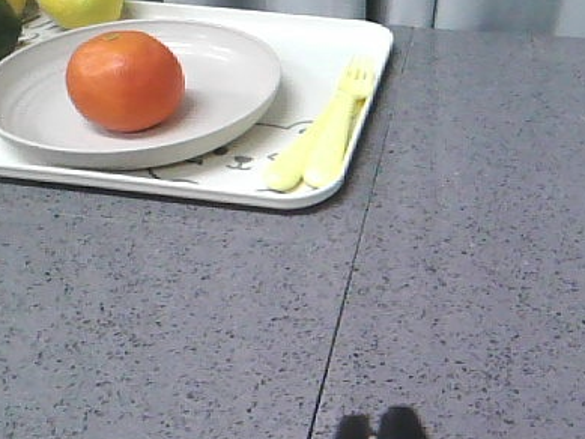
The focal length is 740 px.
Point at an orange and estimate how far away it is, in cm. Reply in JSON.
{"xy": [125, 75], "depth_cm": 46.1}
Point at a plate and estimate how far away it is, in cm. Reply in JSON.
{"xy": [232, 71], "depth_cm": 57.1}
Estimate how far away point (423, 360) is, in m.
0.351
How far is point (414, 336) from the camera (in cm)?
36.3
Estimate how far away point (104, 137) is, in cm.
49.5
